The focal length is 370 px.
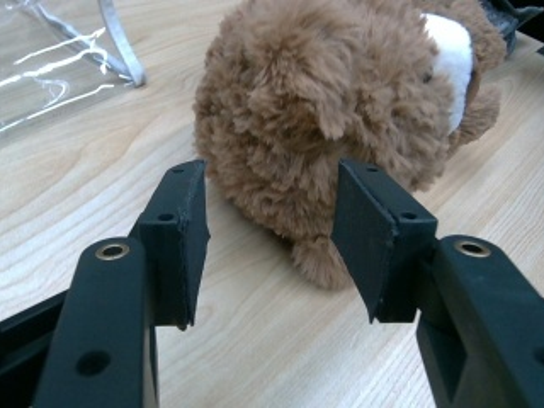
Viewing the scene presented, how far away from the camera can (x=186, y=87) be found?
0.927 feet

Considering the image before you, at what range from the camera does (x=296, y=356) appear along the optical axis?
0.171m

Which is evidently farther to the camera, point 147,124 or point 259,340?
point 147,124

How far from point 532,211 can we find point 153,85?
0.949 feet

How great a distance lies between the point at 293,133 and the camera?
15.9cm

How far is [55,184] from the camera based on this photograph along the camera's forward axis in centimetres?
20.3

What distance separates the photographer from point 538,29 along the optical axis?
0.490 m

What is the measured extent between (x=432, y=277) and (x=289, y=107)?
95 mm

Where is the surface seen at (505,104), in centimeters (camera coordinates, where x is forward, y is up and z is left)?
(35.7, 9.3, -21.9)

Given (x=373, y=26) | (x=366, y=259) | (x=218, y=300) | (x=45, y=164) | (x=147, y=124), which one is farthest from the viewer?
(x=147, y=124)

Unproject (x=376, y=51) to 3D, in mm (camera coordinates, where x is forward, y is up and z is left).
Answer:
(153, 62, -43)

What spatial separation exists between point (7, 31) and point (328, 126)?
294 mm

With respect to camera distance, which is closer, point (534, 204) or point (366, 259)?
point (366, 259)

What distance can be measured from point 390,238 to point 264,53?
4.11 inches

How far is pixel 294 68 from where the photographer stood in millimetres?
148

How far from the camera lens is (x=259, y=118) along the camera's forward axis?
6.35 inches

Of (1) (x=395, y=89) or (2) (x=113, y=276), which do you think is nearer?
(2) (x=113, y=276)

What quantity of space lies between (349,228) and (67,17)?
0.337 meters

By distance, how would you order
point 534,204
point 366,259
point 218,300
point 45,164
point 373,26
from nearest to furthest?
point 366,259 → point 373,26 → point 218,300 → point 45,164 → point 534,204

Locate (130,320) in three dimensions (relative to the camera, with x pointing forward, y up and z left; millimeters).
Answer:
(57, -18, 22)

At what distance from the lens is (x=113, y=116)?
247 millimetres

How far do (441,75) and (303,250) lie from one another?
10.2 centimetres

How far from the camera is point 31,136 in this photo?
22.2 centimetres
